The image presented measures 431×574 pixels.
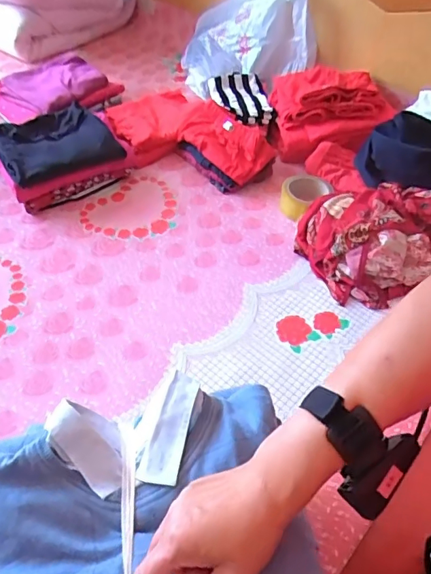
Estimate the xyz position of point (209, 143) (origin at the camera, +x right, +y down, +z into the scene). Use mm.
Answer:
(-12, -285, 938)

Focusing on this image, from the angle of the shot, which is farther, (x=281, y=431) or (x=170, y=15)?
(x=170, y=15)

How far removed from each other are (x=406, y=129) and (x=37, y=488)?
2.526ft

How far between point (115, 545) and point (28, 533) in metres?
0.075

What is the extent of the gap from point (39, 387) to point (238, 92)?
792mm

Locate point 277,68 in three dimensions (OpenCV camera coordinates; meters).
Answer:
(0.143, -0.510, 1.100)

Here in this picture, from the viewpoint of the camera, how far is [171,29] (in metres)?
1.330

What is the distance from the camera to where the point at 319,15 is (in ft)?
3.362

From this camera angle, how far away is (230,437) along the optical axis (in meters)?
0.436

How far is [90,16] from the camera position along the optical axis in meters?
1.287

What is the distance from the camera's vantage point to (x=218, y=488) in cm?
36.5

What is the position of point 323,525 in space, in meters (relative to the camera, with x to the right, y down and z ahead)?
(0.121, 0.267, 0.533)

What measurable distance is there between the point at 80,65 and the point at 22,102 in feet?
0.531

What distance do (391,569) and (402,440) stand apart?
1.017 ft

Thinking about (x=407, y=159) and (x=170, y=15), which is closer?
(x=407, y=159)

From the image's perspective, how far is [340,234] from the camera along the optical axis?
2.540 feet

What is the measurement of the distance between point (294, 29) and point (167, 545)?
1.074 metres

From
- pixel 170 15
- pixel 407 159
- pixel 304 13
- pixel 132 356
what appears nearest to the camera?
pixel 132 356

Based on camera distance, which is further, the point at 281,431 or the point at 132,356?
the point at 132,356

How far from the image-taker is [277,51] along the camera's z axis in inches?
43.24

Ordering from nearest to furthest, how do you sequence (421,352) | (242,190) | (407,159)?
(421,352)
(407,159)
(242,190)

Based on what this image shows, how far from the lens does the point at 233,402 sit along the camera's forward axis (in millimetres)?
473

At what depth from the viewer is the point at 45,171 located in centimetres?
83.7
